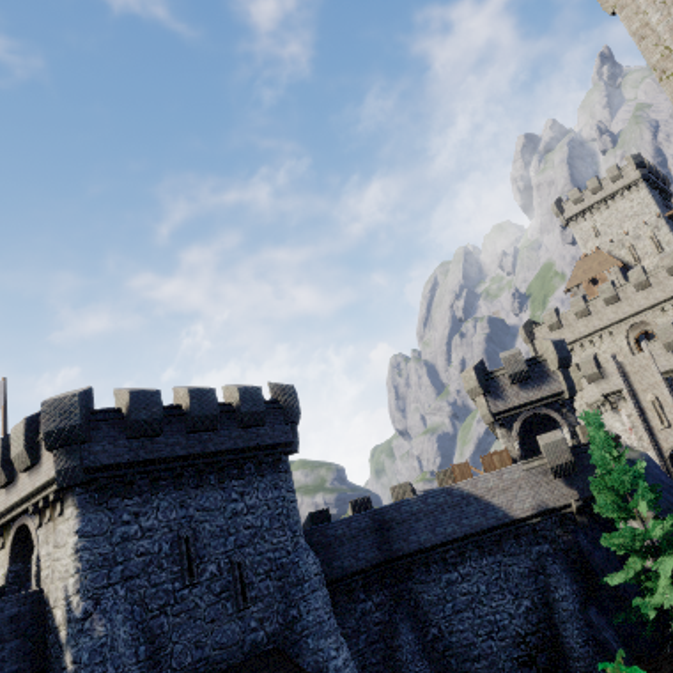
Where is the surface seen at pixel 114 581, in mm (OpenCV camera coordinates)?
(-7611, 8366, 22543)

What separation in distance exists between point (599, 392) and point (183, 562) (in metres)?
35.5

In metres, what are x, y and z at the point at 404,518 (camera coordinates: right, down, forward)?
(3.91, 9.58, 32.27)

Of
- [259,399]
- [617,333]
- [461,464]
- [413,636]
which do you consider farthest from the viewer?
[617,333]

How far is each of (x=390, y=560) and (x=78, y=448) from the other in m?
17.3

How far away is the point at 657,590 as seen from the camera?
23139 millimetres

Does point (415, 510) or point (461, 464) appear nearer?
point (415, 510)

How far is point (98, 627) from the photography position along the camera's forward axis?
21.5 m

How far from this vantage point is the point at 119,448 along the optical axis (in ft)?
78.0

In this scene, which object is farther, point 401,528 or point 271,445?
point 401,528

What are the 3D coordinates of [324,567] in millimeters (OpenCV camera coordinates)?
(-325, 11180, 30408)

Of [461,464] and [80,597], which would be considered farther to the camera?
[461,464]

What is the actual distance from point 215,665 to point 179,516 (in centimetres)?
542

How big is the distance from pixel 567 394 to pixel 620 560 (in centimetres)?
960

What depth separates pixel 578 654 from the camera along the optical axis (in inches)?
1086

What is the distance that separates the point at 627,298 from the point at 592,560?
27638 mm

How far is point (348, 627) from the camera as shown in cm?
3032

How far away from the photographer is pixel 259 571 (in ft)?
86.1

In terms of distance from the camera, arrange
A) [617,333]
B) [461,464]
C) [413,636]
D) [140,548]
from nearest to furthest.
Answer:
1. [140,548]
2. [413,636]
3. [461,464]
4. [617,333]

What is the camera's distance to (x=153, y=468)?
2441 cm

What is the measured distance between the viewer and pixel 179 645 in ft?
76.1

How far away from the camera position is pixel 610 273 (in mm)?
58746

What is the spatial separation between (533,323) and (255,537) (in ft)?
129
